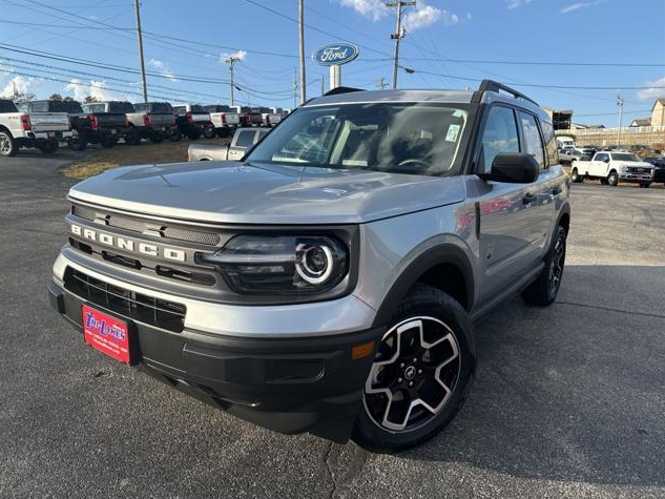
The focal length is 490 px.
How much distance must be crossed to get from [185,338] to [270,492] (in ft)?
2.71

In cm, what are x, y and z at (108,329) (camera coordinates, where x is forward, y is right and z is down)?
(221, -102, 36)

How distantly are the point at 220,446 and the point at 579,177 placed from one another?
30.4m

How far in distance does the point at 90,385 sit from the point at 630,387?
350cm

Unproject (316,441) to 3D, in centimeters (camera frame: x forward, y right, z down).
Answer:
(254, -8, 100)

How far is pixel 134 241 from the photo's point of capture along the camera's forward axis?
2138 mm

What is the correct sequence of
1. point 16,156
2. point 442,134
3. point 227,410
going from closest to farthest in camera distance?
point 227,410 < point 442,134 < point 16,156

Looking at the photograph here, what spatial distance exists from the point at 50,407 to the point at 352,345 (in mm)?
1961

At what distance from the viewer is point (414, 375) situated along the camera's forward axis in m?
2.46

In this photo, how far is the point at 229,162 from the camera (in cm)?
330

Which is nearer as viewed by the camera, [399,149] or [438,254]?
[438,254]

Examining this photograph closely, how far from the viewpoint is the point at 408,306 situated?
7.42ft

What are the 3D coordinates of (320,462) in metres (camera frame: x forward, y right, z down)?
(2.38, -0.06, 1.04)

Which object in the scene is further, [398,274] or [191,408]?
[191,408]

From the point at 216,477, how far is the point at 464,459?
1.21 meters

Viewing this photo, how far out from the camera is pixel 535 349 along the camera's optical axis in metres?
3.80

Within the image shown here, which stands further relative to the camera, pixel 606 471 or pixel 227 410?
pixel 606 471

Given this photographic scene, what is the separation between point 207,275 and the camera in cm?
196

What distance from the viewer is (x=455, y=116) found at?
3093 mm

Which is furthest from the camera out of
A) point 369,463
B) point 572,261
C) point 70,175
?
point 70,175

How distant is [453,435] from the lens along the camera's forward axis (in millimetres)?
2644

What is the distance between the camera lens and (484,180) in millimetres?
2935

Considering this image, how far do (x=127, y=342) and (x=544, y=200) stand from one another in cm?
347
